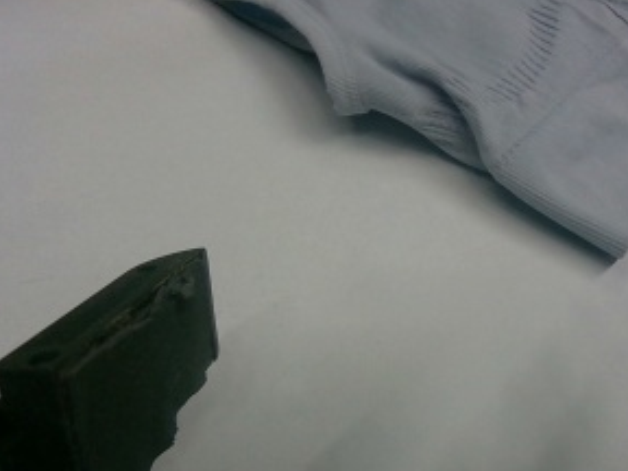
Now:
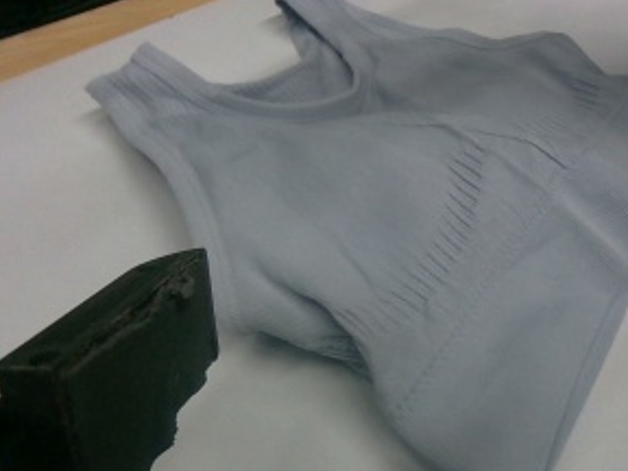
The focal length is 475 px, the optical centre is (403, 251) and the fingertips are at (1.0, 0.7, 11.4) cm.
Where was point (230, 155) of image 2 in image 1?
out of view
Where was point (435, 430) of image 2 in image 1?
[538, 174]
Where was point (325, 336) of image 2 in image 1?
[430, 112]
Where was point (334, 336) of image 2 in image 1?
[438, 112]
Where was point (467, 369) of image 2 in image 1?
[560, 144]
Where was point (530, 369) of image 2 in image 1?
[612, 161]
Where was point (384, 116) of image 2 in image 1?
out of view
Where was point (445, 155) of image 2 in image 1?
[525, 4]
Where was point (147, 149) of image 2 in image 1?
out of view
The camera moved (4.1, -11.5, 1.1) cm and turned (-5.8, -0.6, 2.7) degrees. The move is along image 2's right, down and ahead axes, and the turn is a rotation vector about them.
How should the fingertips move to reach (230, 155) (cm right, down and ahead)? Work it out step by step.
Same point in image 1: out of view, so can't triangulate
Depth ≈ 22.4 cm
Right of the camera = (x − centre x) × depth ÷ focal length = (230 − 403) × 22.4 ÷ 475 = -8.2 cm
Down from the camera = (y − centre y) × depth ÷ focal length = (155 − 251) × 22.4 ÷ 475 = -4.5 cm
Offset = (right, down, depth) − fingertips = (-8.2, -4.5, 22.4) − (1.0, 0.7, 11.4) = (-9.2, -5.2, 11.0) cm
Is that point where the fingertips would close? no
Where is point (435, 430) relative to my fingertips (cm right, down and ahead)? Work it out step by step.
Same point in image 1: (538, 174)
Lens distortion: small
Corrected for the turn = (538, 174) rotated by (5.8, 0.6, -2.7) degrees = (541, 117)
Disparity in y = 117 − 430 = -313 px
Pixels from centre = 117 − 251 = -134 px
Depth = (focal length × move down − pixels from centre × move ahead) ÷ disparity = (475 × (-11.5) − (-134) × 1.1) ÷ (-313) = (-5462.5 − (-147.4)) ÷ (-313) = -5315.1 ÷ (-313) = 17.0 cm
Right of the camera = (x − centre x) × depth ÷ focal length = (435 − 403) × 17.0 ÷ 475 = 1.1 cm
Down from the camera = (y − centre y) × depth ÷ focal length = (430 − 251) × 17.0 ÷ 475 = 6.4 cm
Offset = (right, down, depth) − fingertips = (1.1, 6.4, 17.0) − (1.0, 0.7, 11.4) = (0.1, 5.7, 5.6) cm
Is that point where the fingertips would close? no
